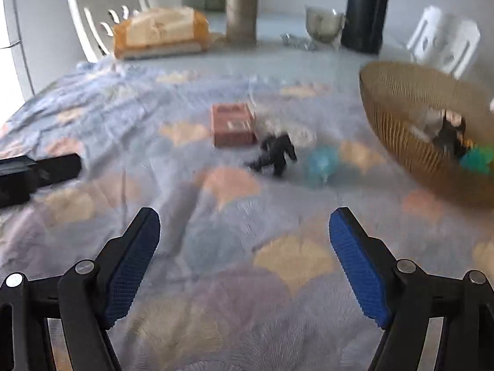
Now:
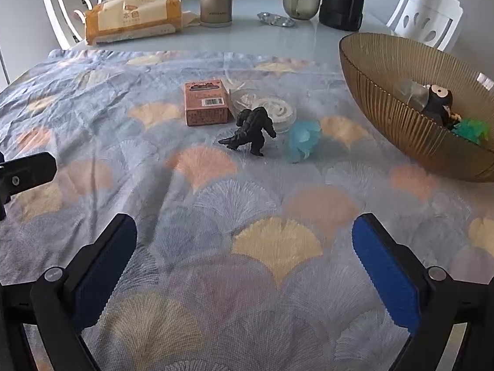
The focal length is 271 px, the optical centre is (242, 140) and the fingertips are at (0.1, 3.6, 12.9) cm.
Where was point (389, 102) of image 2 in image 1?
[403, 130]
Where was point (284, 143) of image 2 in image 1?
[305, 168]
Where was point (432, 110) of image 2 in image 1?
[444, 137]
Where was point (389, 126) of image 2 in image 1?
[402, 153]
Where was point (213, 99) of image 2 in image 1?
[239, 122]
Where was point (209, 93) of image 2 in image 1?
[235, 116]
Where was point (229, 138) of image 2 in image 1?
[253, 160]
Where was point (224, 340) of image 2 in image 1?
[242, 345]
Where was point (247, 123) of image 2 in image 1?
[271, 147]
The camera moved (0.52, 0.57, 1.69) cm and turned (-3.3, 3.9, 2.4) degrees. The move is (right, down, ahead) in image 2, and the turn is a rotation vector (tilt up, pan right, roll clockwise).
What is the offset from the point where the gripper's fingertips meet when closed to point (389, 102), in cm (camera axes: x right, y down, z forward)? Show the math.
Same point in image 1: (403, 130)
Lens distortion: too large to triangulate
Estimated depth ≈ 17.3 cm
Right of the camera ≈ 10.6 cm
Down from the camera ≈ -2.7 cm
From the fingertips = (right, down, depth) - fingertips = (10.6, -2.7, 17.3) - (0.1, 3.6, 12.9) = (10.5, -6.3, 4.4) cm
Between the fingers? no
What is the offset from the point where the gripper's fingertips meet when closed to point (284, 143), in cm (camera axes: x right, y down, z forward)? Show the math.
Same point in image 1: (305, 168)
Lens distortion: small
Corrected for the turn = (305, 168) rotated by (3.3, -3.9, -2.4) degrees = (286, 150)
Shift in y = 150 - 143 = 7 px, too small to triangulate
Estimated depth ≈ 23.7 cm
Right of the camera = (x - centre x) * depth / focal length = (284 - 242) * 23.7 / 271 = 3.7 cm
Down from the camera = (y - centre y) * depth / focal length = (143 - 140) * 23.7 / 271 = 0.3 cm
From the fingertips = (right, down, depth) - fingertips = (3.7, 0.3, 23.7) - (0.1, 3.6, 12.9) = (3.6, -3.3, 10.8) cm
Between the fingers? no
